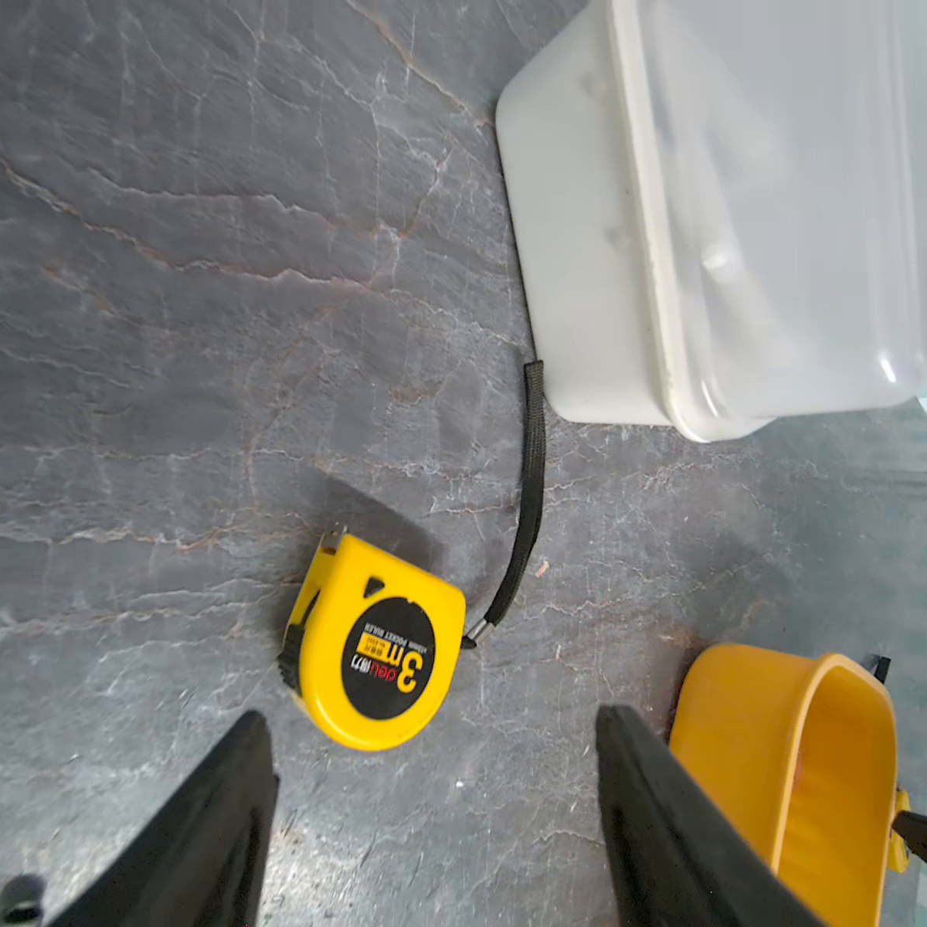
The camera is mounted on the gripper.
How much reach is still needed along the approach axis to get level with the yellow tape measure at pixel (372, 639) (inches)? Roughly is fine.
2 inches.
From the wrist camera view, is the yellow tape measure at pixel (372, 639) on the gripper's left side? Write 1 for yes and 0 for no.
1
